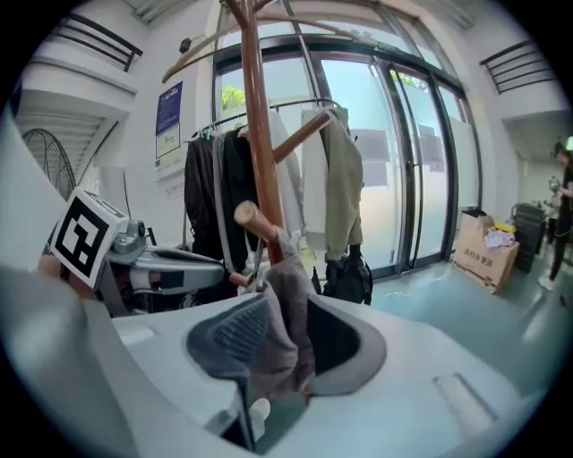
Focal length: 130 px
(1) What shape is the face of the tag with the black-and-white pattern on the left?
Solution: The patterned tag has a square face.
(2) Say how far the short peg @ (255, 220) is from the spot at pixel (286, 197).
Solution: 465 mm
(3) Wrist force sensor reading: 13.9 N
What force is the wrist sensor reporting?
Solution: 13.9 N
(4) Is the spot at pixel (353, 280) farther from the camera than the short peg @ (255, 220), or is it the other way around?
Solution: the spot at pixel (353, 280)
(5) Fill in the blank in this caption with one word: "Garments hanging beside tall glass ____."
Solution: Doors
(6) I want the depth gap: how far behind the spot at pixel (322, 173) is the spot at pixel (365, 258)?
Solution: 771 mm
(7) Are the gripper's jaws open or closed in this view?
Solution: Partly open
